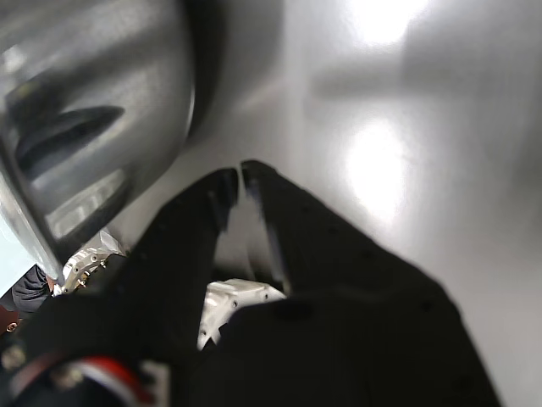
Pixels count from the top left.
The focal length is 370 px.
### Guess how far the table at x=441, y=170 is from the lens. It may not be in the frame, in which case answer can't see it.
12.0 centimetres

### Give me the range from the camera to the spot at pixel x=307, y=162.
15.8 centimetres

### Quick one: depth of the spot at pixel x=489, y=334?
14.3 centimetres

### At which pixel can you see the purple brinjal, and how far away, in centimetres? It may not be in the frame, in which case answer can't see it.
can't see it

